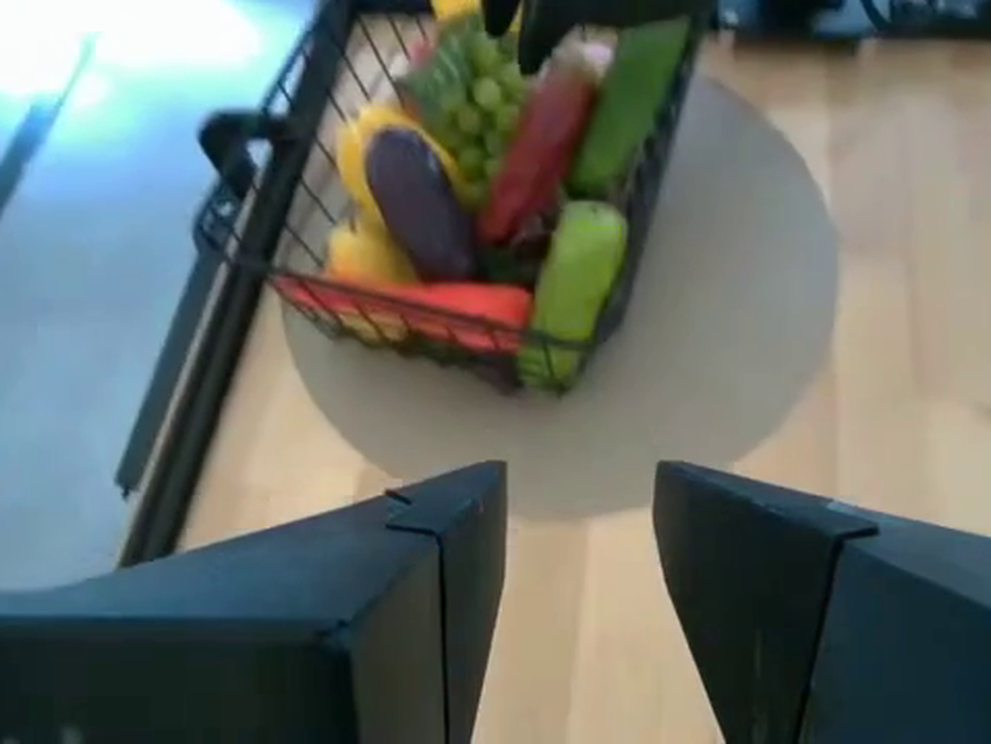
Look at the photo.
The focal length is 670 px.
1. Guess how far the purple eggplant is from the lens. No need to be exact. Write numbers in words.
thirty-six centimetres
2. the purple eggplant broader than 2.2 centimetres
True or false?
true
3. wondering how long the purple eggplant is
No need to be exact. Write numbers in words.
nine centimetres
